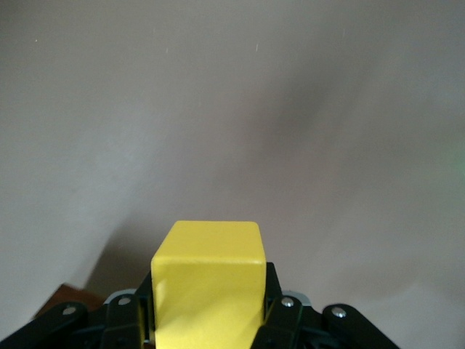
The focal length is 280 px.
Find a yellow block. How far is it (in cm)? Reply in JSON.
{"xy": [208, 265], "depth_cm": 11.5}
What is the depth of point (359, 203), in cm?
53.1
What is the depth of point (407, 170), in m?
0.531
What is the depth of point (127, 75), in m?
0.439
